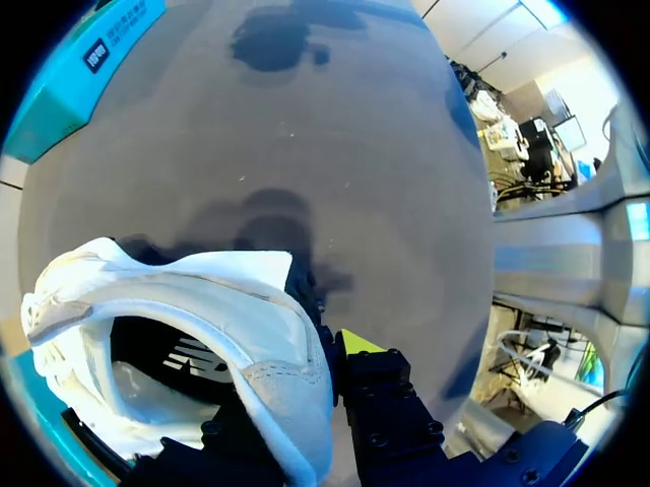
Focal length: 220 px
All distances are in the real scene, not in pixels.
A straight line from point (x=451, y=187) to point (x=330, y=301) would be 21.3 cm long.
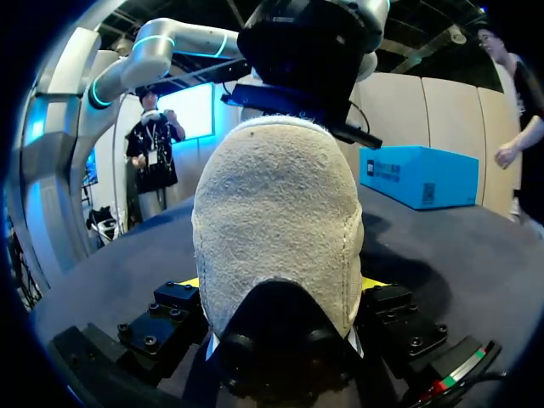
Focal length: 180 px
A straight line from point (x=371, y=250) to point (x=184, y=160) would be 214.8 cm long.
